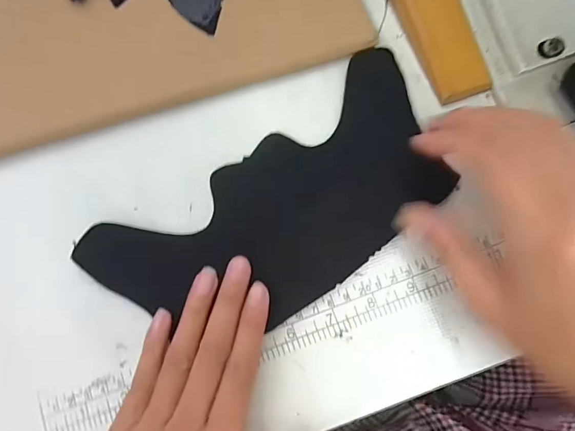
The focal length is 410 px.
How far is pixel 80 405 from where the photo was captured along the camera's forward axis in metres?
0.23

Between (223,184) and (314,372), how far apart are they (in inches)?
4.83

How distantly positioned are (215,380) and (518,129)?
0.629 ft

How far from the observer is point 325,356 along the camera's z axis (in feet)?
0.78

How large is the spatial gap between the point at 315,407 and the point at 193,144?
0.17 meters

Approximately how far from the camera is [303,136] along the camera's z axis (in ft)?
0.85

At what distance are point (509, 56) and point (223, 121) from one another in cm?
18.2

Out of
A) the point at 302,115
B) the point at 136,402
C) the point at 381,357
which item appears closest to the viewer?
the point at 136,402

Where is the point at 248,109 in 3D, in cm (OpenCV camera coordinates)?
(-2.5, -6.8, 26.2)

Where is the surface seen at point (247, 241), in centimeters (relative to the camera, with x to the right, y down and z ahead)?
(-2.4, 1.6, 24.9)

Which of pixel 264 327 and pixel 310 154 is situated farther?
pixel 310 154

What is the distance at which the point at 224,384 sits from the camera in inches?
8.46

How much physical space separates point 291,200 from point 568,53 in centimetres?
19.0

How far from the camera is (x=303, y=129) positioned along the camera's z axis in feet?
0.85

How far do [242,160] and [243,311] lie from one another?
9.2 centimetres

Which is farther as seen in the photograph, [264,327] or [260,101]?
[260,101]

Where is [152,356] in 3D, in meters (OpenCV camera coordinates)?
(-0.075, 0.077, 0.224)

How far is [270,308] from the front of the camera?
23.5cm

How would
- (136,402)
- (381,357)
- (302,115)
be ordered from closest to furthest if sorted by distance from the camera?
1. (136,402)
2. (381,357)
3. (302,115)

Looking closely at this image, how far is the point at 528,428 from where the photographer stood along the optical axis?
33.9 cm

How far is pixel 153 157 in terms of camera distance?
25.8 centimetres

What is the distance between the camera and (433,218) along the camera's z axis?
21.4cm

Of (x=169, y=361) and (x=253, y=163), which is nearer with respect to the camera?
(x=169, y=361)
